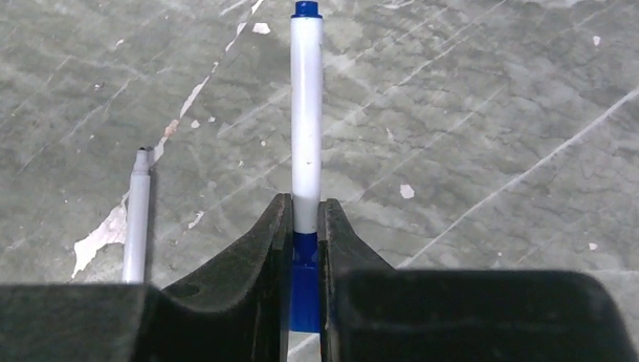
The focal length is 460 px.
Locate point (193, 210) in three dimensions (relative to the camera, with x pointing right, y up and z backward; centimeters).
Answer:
(-6.2, -1.4, -22.8)

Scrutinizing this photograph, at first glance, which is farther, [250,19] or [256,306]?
[250,19]

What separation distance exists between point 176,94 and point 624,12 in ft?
0.797

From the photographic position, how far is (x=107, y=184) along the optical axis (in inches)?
8.97

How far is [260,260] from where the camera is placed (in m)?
0.095

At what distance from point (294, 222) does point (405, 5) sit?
14.9cm

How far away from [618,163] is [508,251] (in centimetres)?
7.5

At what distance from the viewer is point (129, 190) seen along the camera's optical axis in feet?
0.747

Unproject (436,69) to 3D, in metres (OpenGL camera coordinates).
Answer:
(0.061, 0.058, -0.233)

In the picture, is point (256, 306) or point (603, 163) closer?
point (256, 306)

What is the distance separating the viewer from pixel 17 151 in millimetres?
228

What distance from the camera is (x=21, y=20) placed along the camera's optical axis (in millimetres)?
232

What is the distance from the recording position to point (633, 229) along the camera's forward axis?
0.229 m

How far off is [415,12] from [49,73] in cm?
19.2

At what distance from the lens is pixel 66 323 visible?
0.034 m

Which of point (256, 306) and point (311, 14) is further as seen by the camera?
point (311, 14)

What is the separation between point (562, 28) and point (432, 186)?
111 mm

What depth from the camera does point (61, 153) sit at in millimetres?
229

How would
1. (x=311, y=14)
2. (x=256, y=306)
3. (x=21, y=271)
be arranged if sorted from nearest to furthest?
1. (x=256, y=306)
2. (x=311, y=14)
3. (x=21, y=271)

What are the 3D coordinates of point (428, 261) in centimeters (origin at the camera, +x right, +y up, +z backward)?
(5.4, -4.0, -22.7)

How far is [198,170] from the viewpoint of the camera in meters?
0.229

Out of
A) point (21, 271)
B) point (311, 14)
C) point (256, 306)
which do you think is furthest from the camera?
point (21, 271)

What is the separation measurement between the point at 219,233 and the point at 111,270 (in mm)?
55
